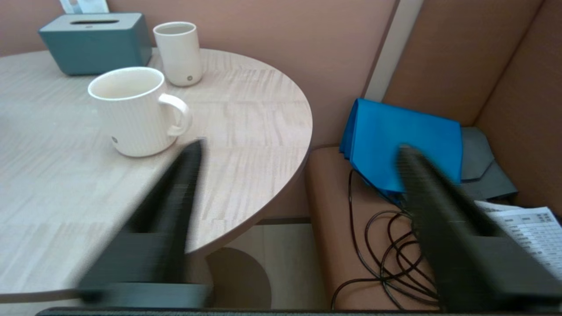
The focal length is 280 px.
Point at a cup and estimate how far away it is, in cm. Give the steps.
Location: (136, 114)
Endpoints: (114, 69), (165, 149)
Span in pixels = √((165 − 114)² + (149 − 69)²) = 95 px
Physical span ≈ 12.8 cm
Depth = focal length × physical span ÷ span in pixels = 280 × 12.8 ÷ 95 = 37.7 cm
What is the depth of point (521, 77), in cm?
66.5
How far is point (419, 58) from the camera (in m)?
0.700
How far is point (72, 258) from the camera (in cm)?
27.8
